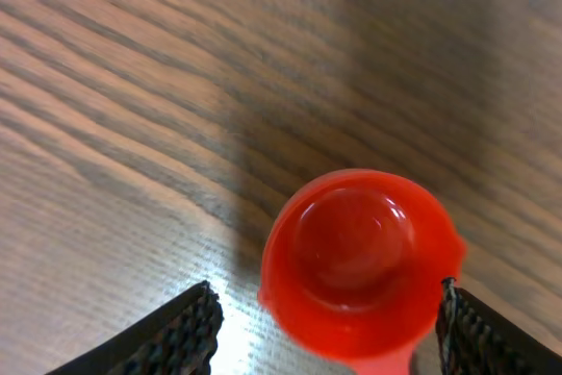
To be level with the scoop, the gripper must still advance four centimetres.
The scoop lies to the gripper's right.
